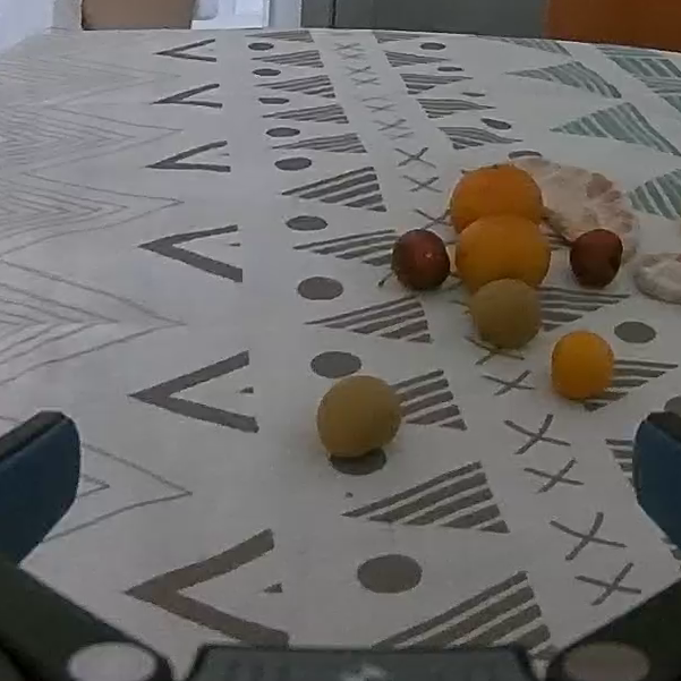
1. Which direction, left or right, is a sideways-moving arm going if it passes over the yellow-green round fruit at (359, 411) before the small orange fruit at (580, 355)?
Right.
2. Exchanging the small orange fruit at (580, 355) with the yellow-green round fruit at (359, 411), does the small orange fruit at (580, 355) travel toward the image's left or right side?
Left.
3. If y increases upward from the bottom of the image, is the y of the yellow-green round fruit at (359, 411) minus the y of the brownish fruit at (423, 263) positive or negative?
Negative.
